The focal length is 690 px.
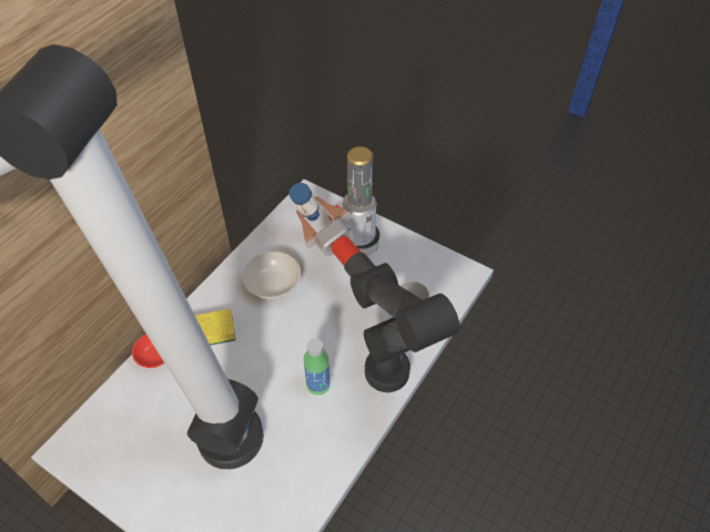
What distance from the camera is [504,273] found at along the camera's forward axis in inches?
101.57

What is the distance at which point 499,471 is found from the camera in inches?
83.16

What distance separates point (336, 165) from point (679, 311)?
4.764ft

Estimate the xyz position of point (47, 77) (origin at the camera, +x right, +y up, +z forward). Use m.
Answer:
(-0.305, 0.187, 0.682)

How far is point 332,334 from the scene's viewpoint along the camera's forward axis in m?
1.458

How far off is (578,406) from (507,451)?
0.296 m

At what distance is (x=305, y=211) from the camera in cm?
147.1

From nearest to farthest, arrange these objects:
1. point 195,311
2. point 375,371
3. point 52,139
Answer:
point 52,139
point 375,371
point 195,311

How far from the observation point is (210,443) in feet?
3.990

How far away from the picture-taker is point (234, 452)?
3.988ft

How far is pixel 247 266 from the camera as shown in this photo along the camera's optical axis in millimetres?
1529

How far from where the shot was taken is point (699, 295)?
2.516m

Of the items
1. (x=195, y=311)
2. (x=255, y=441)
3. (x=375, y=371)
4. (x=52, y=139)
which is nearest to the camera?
(x=52, y=139)

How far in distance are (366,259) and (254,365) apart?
0.317 meters

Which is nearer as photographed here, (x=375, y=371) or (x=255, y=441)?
(x=255, y=441)

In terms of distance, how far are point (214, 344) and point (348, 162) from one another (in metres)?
0.470

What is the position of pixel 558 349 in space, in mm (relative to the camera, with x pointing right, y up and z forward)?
(703, -289, 2377)

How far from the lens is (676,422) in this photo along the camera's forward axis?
2.210 metres

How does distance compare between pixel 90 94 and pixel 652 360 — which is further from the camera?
pixel 652 360

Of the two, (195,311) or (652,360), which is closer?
(195,311)

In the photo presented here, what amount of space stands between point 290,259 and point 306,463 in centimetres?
46.6

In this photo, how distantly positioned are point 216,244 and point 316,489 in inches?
43.72

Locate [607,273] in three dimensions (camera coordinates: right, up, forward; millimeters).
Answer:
(945, -27, 2579)
